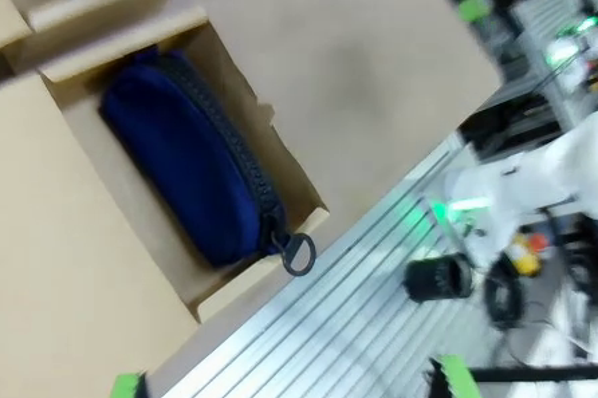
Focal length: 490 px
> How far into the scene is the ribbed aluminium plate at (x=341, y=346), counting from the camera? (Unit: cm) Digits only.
76.3
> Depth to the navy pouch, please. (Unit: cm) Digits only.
42.1
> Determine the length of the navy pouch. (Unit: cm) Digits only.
21.5
